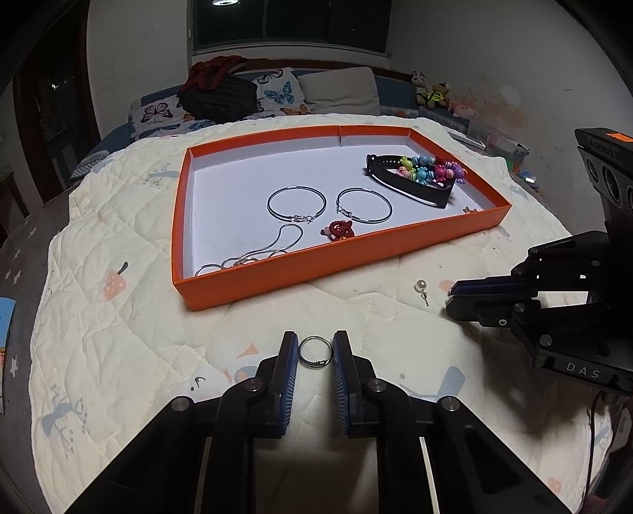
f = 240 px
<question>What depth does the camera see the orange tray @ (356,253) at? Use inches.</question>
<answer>5.9in</answer>
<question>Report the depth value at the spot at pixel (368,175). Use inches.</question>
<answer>9.4in</answer>
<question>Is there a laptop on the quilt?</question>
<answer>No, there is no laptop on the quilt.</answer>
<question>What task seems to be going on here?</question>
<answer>Sorting jewelry into a tray</answer>
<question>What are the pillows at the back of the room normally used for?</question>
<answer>Resting or leaning on</answer>
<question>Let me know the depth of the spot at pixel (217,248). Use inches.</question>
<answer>6.7in</answer>
